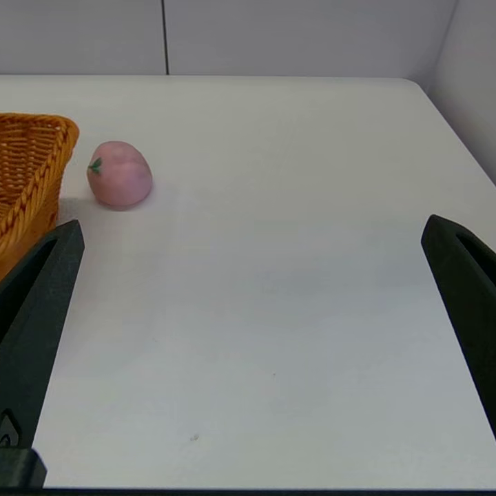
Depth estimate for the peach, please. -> 15.8 inches
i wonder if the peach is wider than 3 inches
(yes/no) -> no
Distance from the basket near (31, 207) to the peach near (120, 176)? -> 4.1 inches
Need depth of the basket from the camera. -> 12.4 inches
